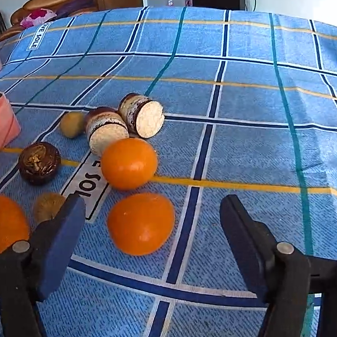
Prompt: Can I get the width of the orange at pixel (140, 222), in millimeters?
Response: about 38 mm

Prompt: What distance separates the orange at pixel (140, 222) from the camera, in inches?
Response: about 5 in

